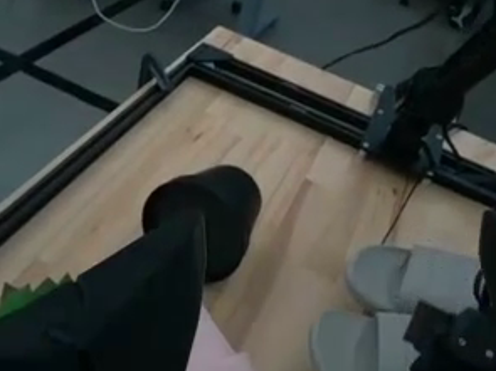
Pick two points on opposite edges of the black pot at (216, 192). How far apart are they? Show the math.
Physical size ≈ 10.5 cm
Edges: (172, 182), (248, 245)
Size in the image = √((248 − 172)² + (245 − 182)²) = 99 px
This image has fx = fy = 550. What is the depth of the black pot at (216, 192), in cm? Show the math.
Depth = focal length × physical size ÷ size in the image = 550 × 10.5 ÷ 99 = 58.3 cm
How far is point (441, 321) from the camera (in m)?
0.363
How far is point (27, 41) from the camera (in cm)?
228.3
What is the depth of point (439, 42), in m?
3.398
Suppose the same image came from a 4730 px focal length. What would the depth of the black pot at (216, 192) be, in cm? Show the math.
Depth = focal length × physical size ÷ size in the image = 4730 × 10.5 ÷ 99 = 501.7 cm
